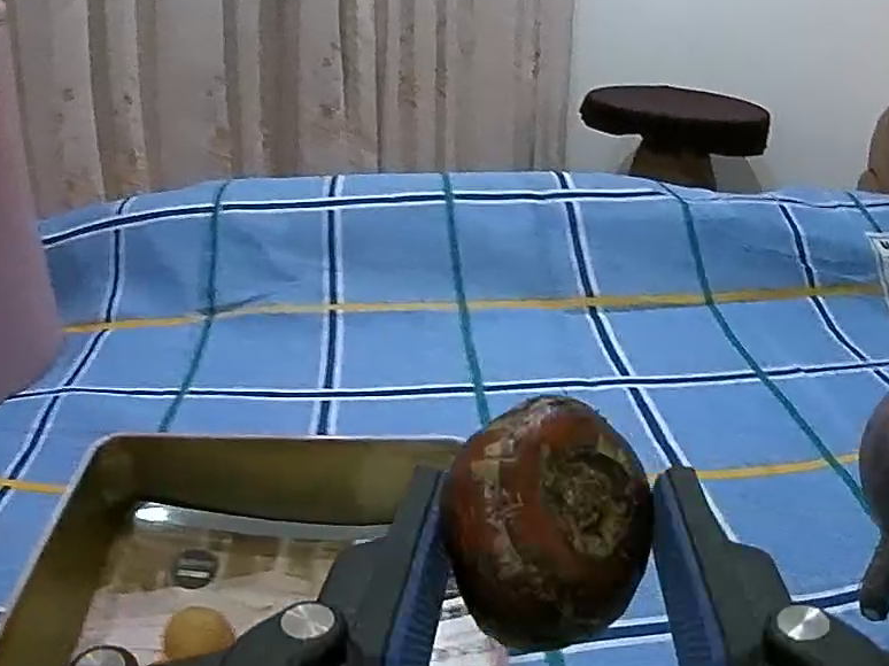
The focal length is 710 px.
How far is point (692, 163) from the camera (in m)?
2.195
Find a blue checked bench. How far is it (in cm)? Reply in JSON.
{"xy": [426, 319], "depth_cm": 40.9}
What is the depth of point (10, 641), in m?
0.144
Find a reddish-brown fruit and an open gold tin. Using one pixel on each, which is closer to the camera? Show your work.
Reddish-brown fruit: pixel (549, 537), depth ≈ 10.0 cm
Open gold tin: pixel (64, 555), depth ≈ 18.8 cm
Depths: 10.0 < 18.8
Answer: reddish-brown fruit
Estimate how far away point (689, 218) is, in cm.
46.1
